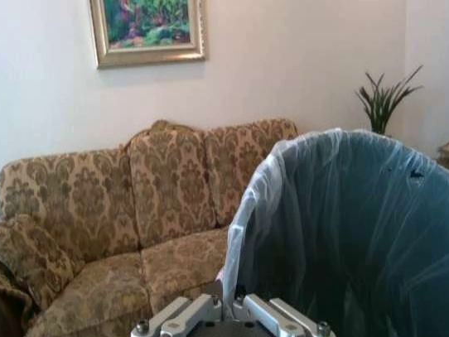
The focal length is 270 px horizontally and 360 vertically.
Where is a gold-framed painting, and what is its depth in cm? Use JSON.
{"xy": [137, 32], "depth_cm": 190.6}
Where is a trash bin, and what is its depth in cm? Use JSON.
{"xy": [350, 228], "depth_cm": 27.4}
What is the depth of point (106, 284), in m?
1.271
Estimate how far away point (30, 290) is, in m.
1.163
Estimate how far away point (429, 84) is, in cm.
259.3
